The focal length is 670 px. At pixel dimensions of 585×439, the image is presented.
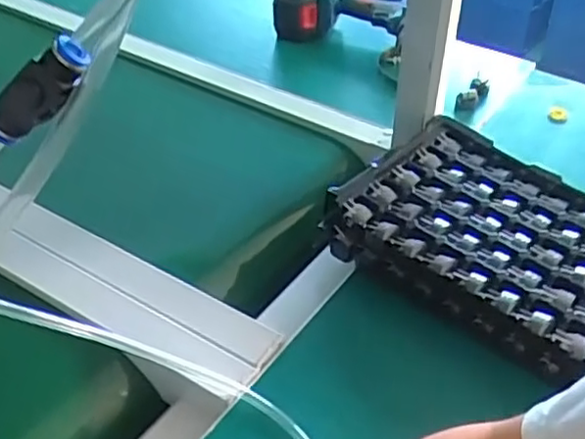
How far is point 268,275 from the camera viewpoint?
0.78 meters

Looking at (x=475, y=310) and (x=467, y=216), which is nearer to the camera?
(x=475, y=310)

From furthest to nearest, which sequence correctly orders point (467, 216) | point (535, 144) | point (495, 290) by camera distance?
point (535, 144) > point (467, 216) > point (495, 290)

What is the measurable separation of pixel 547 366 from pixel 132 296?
36.9 centimetres

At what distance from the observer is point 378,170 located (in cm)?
68.1

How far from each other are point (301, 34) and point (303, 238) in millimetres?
390

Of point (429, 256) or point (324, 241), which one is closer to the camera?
point (429, 256)

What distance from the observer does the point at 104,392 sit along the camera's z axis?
0.68 meters

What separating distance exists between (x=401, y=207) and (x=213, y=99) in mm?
406

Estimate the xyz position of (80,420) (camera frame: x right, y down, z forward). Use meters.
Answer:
(-0.211, 0.203, 0.696)

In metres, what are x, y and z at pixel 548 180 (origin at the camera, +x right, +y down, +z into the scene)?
(0.266, -0.040, 0.674)

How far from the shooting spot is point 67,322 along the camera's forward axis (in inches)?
19.21

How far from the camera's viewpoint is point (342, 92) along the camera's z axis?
95.3cm

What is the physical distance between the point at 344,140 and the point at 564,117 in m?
0.29

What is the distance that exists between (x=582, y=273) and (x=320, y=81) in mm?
510

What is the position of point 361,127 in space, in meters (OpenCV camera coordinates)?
(0.086, -0.115, 0.832)

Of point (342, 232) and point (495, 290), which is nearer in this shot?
point (495, 290)

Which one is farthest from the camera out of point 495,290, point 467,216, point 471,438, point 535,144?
point 535,144

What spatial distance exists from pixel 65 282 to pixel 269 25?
589mm

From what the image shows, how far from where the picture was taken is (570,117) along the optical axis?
0.86 meters

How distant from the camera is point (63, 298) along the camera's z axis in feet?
2.04

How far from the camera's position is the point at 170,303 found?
0.62m

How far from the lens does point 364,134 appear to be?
82.8cm
